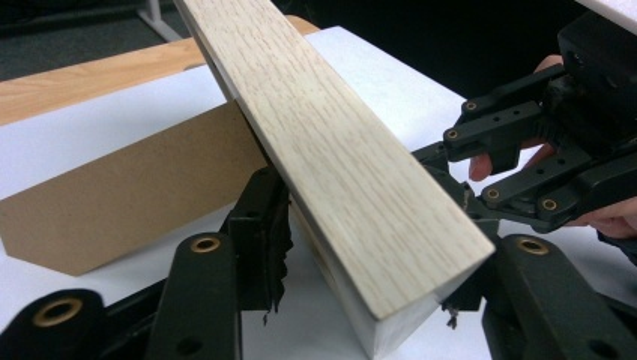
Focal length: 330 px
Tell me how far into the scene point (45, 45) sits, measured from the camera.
136.1 cm
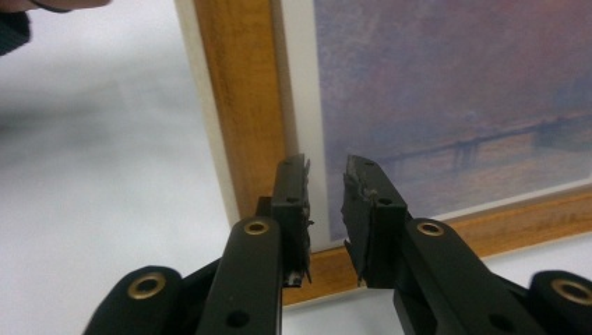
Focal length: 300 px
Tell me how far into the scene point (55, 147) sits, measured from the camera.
23.7 cm
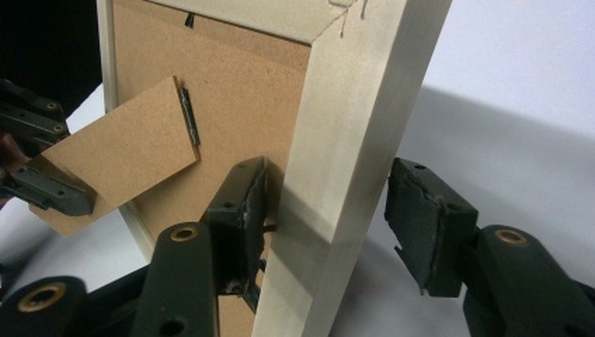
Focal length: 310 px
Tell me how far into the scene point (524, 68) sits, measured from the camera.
18.3 cm
